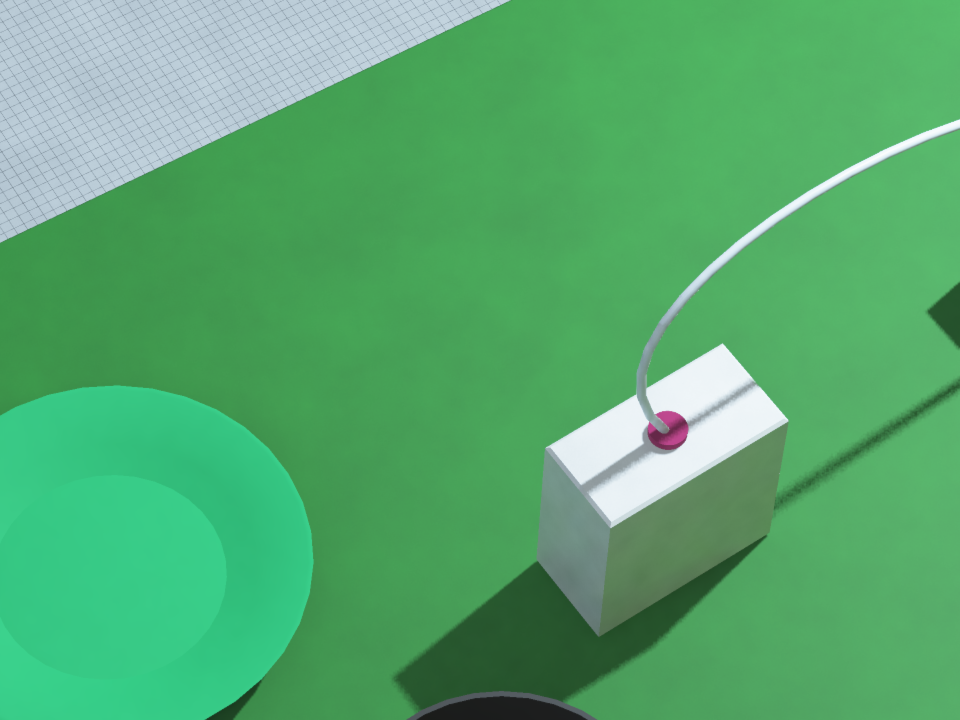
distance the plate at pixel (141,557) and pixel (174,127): roughly 4.0 ft
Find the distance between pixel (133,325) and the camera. The depth is 7.9 ft.
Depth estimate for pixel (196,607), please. Looks like 7.6 ft.
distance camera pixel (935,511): Roughly 7.7 ft.
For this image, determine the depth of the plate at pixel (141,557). Its depth is about 7.6 ft.
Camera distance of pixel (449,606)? Somewhere near 7.6 ft.
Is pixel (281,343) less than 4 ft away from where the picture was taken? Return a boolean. False
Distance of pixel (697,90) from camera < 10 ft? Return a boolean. True
